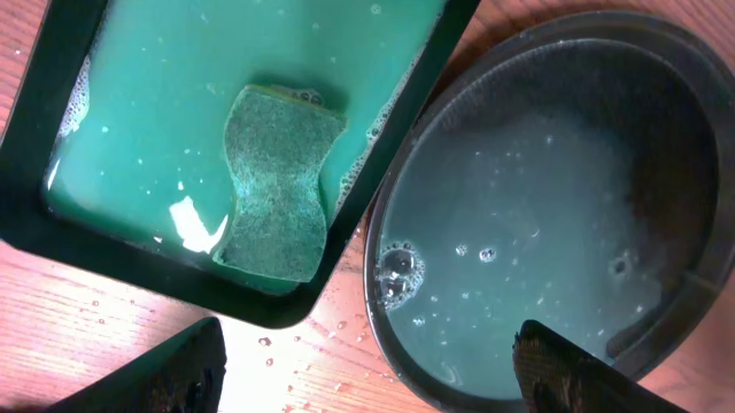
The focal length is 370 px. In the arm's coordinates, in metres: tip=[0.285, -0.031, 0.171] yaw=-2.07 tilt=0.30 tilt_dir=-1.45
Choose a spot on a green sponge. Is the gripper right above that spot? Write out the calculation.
Green sponge: at (273, 184)
Going straight down, the gripper lands at: (312, 194)
Gap right in the image ≈ -0.024 m
Gap up in the image ≈ 0.008 m
Image right, in the arm's axes = (cos(yaw), sin(yaw)) = (cos(-2.07), sin(-2.07)) = (-0.479, -0.878)
Image up, in the arm's axes = (-sin(yaw), cos(yaw)) = (0.878, -0.479)
Move = gap right × image right + gap up × image up = -0.024 × (-0.479, -0.878) + 0.008 × (0.878, -0.479) = (0.019, 0.017) m
Target = tip + move = (0.285, -0.031) + (0.019, 0.017) = (0.304, -0.014) m
Length of the move = √(0.019² + 0.017²) = 0.025 m
Lined up (within 0.02 m)? 0.025 ≥ 0.02, so no
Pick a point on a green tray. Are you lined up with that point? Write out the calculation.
Green tray: at (149, 262)
Going straight down, the gripper lands at: (312, 194)
Gap right in the image ≈ -0.105 m
Gap up in the image ≈ -0.045 m
Image right, in the arm's axes = (cos(yaw), sin(yaw)) = (cos(-2.07), sin(-2.07)) = (-0.479, -0.878)
Image up, in the arm's axes = (-sin(yaw), cos(yaw)) = (0.878, -0.479)
Move = gap right × image right + gap up × image up = -0.105 × (-0.479, -0.878) + (-0.045) × (0.878, -0.479) = (0.011, 0.114) m
Target = tip + move = (0.285, -0.031) + (0.011, 0.114) = (0.296, 0.083) m
Length of the move = √(0.011² + 0.114²) = 0.115 m
Lined up (within 0.02 m)? 0.115 ≥ 0.02, so no
